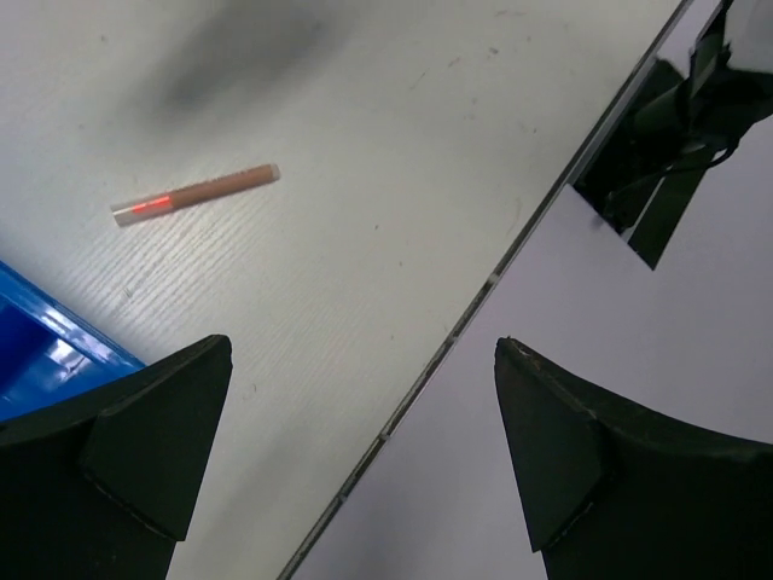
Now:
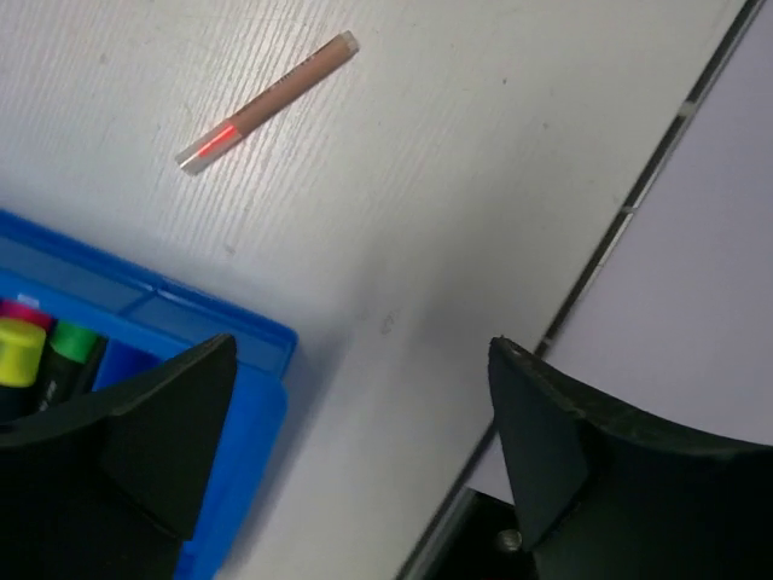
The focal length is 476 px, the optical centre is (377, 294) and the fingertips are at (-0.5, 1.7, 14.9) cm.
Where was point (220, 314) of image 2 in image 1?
[98, 341]
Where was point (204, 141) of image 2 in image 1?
[141, 202]
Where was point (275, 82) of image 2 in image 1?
[213, 180]
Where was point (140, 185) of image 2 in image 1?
[67, 221]
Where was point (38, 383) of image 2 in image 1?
out of view
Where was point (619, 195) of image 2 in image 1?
[448, 326]
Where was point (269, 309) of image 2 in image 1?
[140, 354]
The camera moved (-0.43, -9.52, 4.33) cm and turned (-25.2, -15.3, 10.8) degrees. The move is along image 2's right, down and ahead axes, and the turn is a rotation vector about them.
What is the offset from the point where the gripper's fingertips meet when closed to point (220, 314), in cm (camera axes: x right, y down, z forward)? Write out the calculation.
Match in image 1: (98, 341)
Lens distortion: small
Corrected for the turn = (98, 341) rotated by (25.2, 15.3, -10.8) degrees = (237, 169)
Shift in y = 169 - 314 = -145 px
Pixels from centre = 169 - 294 = -125 px
Depth = (focal length * move down - pixels from centre * move ahead) / shift = (476 * (-9.52) - (-125) * 4.33) / (-145) = (-4531.52 - (-541.25)) / (-145) = -3990.27 / (-145) = 27.5 cm
Right of the camera = (x - centre x) * depth / focal length = (220 - 377) * 27.5 / 476 = -9.1 cm
Down from the camera = (y - centre y) * depth / focal length = (314 - 294) * 27.5 / 476 = 1.2 cm
From the fingertips = (right, down, depth) - fingertips = (-9.1, 1.2, 27.5) - (-0.5, 1.7, 14.9) = (-8.6, -0.5, 12.6) cm
Would closing now pinch that exact spot? no
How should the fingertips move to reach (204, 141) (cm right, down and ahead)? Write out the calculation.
Match in image 1: (141, 202)
Lens distortion: small
Corrected for the turn = (141, 202) rotated by (25.2, 15.3, -10.8) degrees = (224, 14)
Shift in y = 14 - 141 = -127 px
Pixels from centre = 14 - 294 = -280 px
Depth = (focal length * move down - pixels from centre * move ahead) / shift = (476 * (-9.52) - (-280) * 4.33) / (-127) = (-4531.52 - (-1212.4)) / (-127) = -3319.12 / (-127) = 26.1 cm
Right of the camera = (x - centre x) * depth / focal length = (204 - 377) * 26.1 / 476 = -9.5 cm
Down from the camera = (y - centre y) * depth / focal length = (141 - 294) * 26.1 / 476 = -8.4 cm
From the fingertips = (right, down, depth) - fingertips = (-9.5, -8.4, 26.1) - (-0.5, 1.7, 14.9) = (-9.0, -10.1, 11.2) cm
Would closing now pinch that exact spot? no
